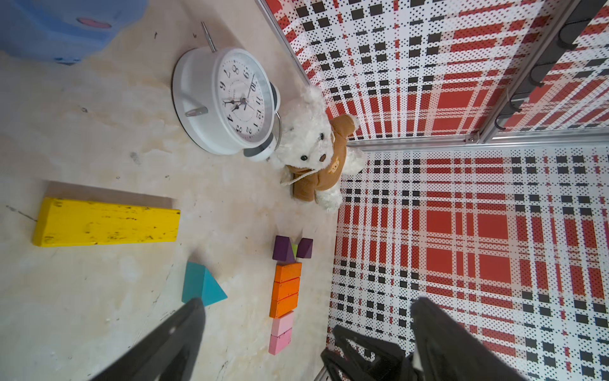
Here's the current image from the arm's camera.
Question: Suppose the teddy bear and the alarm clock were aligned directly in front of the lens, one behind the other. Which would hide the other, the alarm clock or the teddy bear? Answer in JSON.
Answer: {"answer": "the alarm clock"}

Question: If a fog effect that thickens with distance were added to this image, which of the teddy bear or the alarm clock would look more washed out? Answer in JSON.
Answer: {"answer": "the teddy bear"}

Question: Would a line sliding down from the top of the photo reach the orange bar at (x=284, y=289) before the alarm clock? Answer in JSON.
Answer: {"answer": "no"}

